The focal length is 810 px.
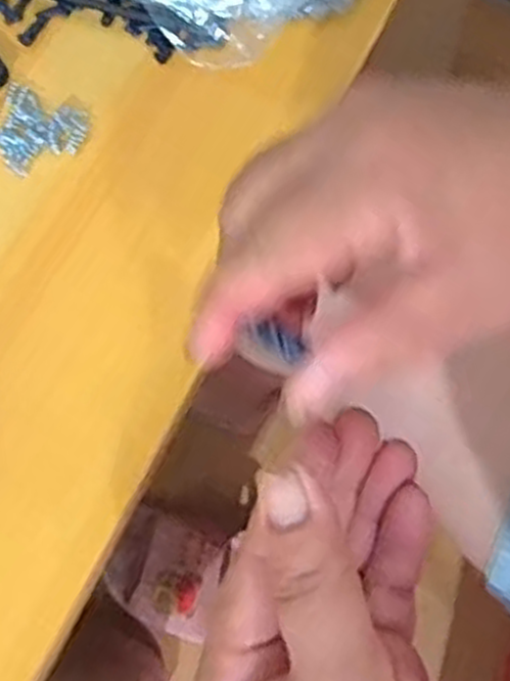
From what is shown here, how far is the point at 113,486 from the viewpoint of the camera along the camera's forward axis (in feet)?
1.02

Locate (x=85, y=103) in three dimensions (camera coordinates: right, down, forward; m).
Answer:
(-0.077, -0.108, 0.355)

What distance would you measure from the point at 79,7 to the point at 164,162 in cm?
9.5

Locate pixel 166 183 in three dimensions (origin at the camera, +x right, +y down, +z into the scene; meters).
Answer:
(-0.038, -0.068, 0.341)

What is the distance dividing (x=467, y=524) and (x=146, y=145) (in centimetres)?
24.3

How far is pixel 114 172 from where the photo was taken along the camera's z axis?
0.34 m

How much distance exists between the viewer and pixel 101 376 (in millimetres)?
324

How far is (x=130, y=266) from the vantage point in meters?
0.33

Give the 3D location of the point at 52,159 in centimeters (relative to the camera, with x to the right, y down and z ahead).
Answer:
(-8.8, -8.0, 34.7)

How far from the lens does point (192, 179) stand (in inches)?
13.38

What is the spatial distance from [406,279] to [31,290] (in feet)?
0.61

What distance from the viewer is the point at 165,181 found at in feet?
1.12

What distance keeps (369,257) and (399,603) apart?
111 millimetres

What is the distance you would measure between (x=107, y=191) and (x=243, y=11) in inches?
4.02

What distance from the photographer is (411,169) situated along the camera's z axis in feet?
0.60

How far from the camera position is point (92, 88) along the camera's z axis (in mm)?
357

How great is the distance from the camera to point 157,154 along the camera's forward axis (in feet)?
1.13
